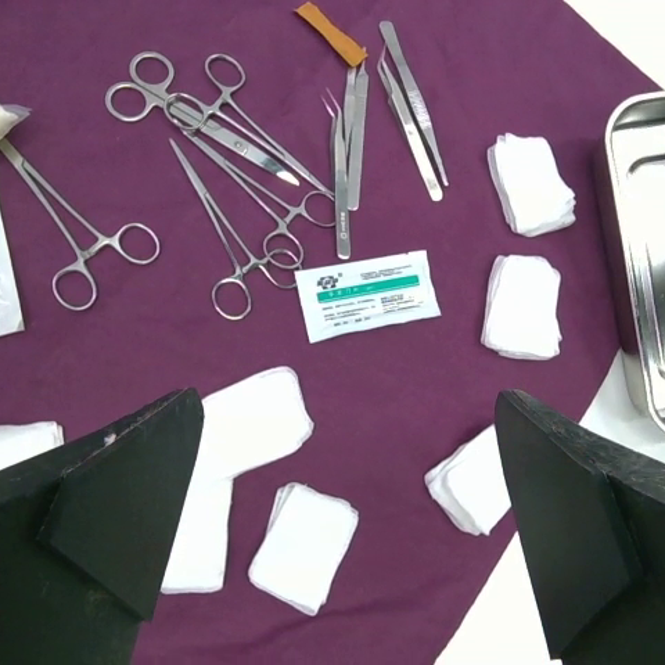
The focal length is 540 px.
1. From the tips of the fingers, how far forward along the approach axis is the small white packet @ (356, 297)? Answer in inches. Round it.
7
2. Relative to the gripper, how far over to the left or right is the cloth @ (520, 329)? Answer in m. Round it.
0.11 to the right
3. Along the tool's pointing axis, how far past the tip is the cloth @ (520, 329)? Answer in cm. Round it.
16
